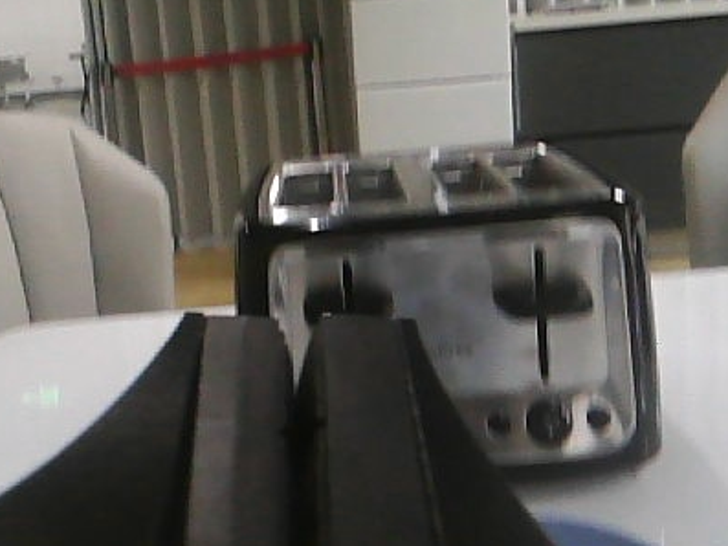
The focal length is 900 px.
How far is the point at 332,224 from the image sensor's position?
54.7 centimetres

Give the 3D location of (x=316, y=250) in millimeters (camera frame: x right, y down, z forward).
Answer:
(-29, -14, 544)

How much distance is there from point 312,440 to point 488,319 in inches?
18.55

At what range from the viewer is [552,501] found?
1.903ft

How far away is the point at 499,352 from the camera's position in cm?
56.5

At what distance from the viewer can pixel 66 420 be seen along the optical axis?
28.01 inches

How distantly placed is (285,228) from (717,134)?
1418mm

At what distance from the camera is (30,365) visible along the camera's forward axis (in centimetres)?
83.0

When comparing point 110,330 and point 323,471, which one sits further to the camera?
point 110,330

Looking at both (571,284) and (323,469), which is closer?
(323,469)

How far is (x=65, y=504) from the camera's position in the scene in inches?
3.02

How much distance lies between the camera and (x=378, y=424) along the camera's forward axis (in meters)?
0.095

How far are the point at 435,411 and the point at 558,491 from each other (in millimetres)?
515

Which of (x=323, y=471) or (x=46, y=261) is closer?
(x=323, y=471)

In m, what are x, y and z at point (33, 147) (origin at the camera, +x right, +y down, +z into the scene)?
(-0.594, -0.224, 1.574)

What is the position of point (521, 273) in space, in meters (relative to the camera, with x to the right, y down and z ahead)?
(0.094, 0.000, 0.552)

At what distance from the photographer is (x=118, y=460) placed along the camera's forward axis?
0.084m

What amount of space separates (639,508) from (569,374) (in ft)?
0.280

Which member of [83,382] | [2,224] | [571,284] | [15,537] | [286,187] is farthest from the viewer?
[2,224]

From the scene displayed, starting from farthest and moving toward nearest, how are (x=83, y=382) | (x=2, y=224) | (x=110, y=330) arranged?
(x=2, y=224), (x=110, y=330), (x=83, y=382)

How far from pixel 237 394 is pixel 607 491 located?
52.5cm

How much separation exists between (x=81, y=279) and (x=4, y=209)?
0.218 metres

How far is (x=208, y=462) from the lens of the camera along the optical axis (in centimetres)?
8.9
